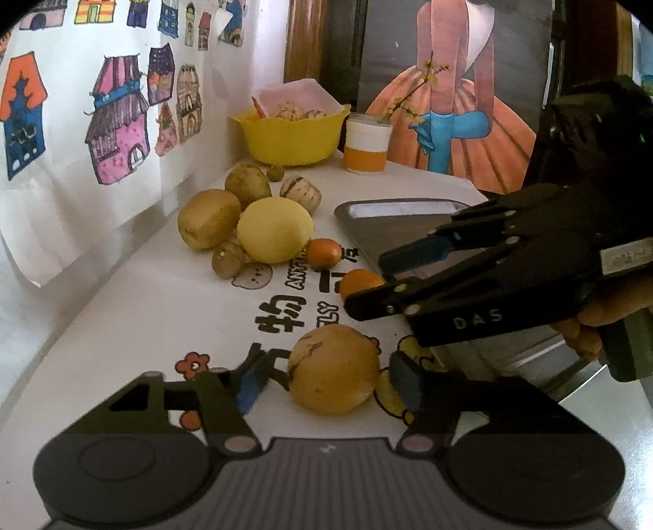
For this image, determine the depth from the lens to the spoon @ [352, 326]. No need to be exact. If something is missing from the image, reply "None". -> None
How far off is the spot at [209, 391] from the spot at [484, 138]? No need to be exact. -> about 38 inches
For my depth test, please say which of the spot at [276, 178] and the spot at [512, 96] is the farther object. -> the spot at [512, 96]
